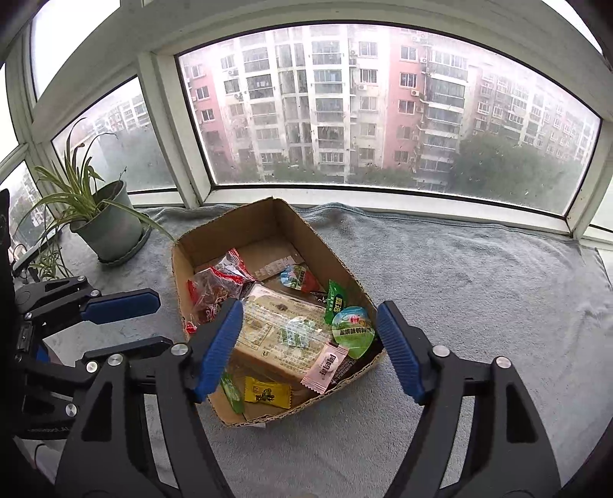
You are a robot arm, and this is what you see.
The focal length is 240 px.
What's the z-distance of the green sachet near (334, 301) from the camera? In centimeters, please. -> The camera is 22.5 cm from the green sachet near (334, 301).
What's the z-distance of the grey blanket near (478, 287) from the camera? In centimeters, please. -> The camera is 26.5 cm from the grey blanket near (478, 287).
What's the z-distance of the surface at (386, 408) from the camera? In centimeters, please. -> The camera is 18.4 cm from the surface at (386, 408).
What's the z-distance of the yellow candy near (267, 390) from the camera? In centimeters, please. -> The camera is 19.7 cm from the yellow candy near (267, 390).
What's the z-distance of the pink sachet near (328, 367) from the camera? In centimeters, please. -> The camera is 18.1 cm from the pink sachet near (328, 367).
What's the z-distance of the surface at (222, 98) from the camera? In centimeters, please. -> The camera is 31.8 cm from the surface at (222, 98).
